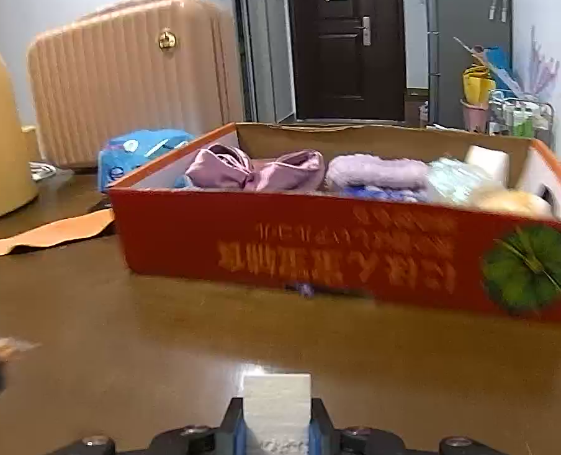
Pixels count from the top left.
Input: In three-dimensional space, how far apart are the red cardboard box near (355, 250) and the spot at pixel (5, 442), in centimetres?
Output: 22.5 cm
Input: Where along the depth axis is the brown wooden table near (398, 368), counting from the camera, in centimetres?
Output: 22.6 cm
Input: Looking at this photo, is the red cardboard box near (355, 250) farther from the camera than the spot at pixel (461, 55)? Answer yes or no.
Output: no
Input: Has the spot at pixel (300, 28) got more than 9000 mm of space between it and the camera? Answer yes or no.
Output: no
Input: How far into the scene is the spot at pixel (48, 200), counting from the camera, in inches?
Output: 22.4 in
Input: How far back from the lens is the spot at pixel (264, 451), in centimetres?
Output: 11.1 cm
